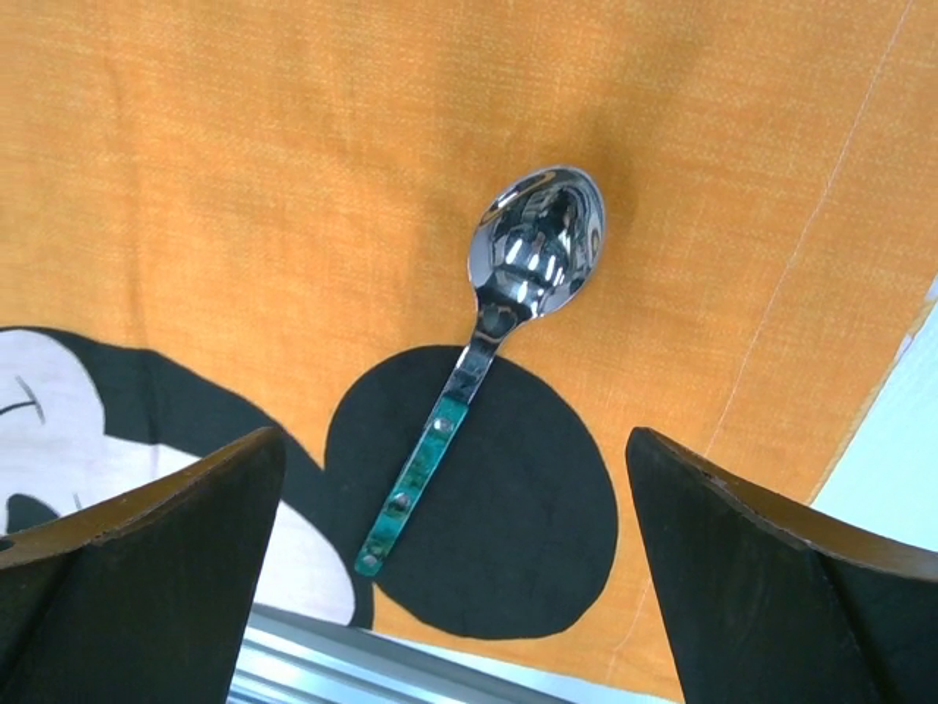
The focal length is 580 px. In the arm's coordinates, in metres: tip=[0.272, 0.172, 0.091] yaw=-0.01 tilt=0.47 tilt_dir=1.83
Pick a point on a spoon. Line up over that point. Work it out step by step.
Spoon: pixel (472, 368)
Spot straight below the gripper: (482, 334)
Offset right in the picture ≈ -0.004 m
Offset up in the picture ≈ -0.014 m
Picture right, in the arm's axes = (cos(yaw), sin(yaw)) = (cos(-0.01), sin(-0.01)) = (1.000, -0.010)
Picture up, in the arm's axes = (-sin(yaw), cos(yaw)) = (0.010, 1.000)
Move = offset right × picture right + offset up × picture up = -0.004 × (1.000, -0.010) + (-0.014) × (0.010, 1.000) = (-0.004, -0.014) m
New position = tip + move = (0.272, 0.172) + (-0.004, -0.014) = (0.268, 0.158) m
Length of the move = √((-0.004)² + (-0.014)²) = 0.015 m
Lined up before moving (within 0.02 m)? 0.015 < 0.02, so yes
